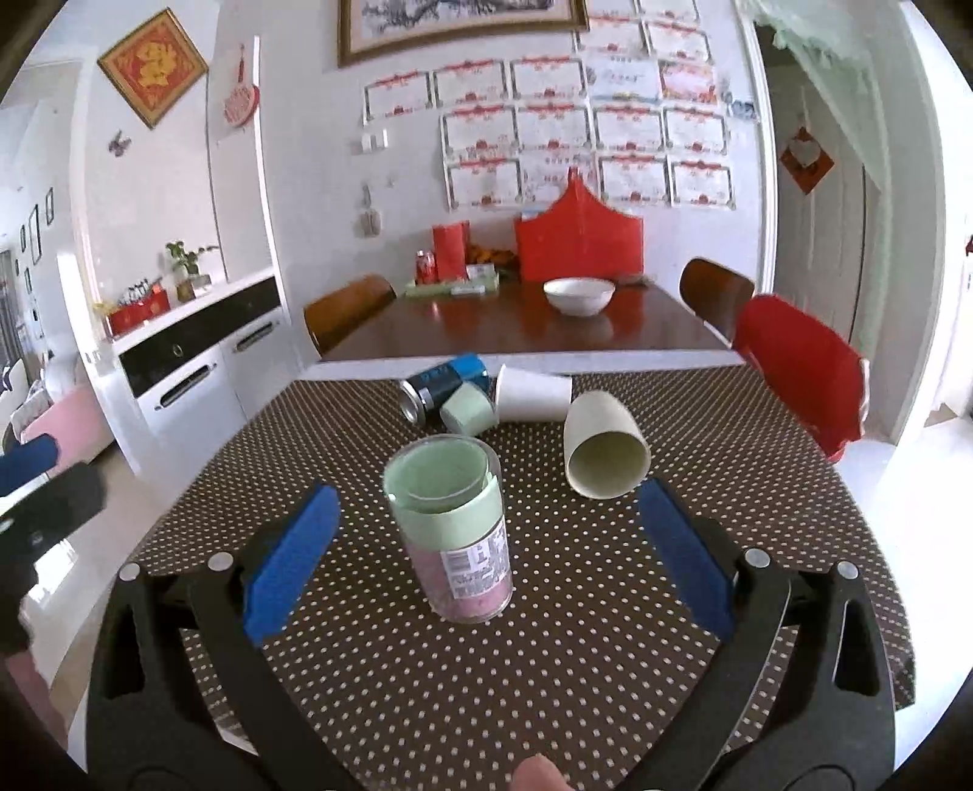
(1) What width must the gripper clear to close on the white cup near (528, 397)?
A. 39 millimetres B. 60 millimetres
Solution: B
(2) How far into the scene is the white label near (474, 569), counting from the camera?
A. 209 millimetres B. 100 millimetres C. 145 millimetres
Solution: A
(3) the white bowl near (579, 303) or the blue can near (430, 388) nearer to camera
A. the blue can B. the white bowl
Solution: A
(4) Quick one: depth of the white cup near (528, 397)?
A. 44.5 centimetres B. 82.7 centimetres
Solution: A
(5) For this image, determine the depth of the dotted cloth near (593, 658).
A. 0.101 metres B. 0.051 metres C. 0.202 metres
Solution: C
